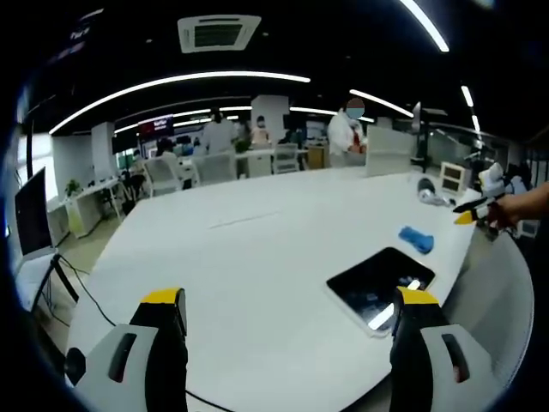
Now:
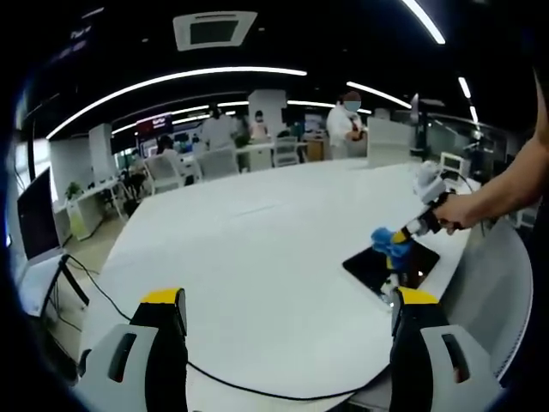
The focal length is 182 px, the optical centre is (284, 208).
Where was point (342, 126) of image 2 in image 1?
[343, 134]
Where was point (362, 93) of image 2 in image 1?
[365, 101]
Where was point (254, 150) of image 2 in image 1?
[253, 156]
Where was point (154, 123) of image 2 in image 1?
[156, 124]
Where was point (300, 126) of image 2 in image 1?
[302, 133]
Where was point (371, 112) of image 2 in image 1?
[374, 121]
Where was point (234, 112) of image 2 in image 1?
[237, 117]
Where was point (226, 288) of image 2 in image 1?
[208, 299]
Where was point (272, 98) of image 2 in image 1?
[275, 104]
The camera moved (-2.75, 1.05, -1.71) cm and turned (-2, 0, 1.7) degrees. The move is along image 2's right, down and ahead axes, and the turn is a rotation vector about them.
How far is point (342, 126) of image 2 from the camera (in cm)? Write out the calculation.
Match in image 1: (343, 134)
Lens distortion: too large to triangulate
Estimated depth ≈ 162.6 cm
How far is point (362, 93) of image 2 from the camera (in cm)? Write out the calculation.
Match in image 1: (365, 101)
Lens distortion: too large to triangulate
Estimated depth ≈ 477.7 cm
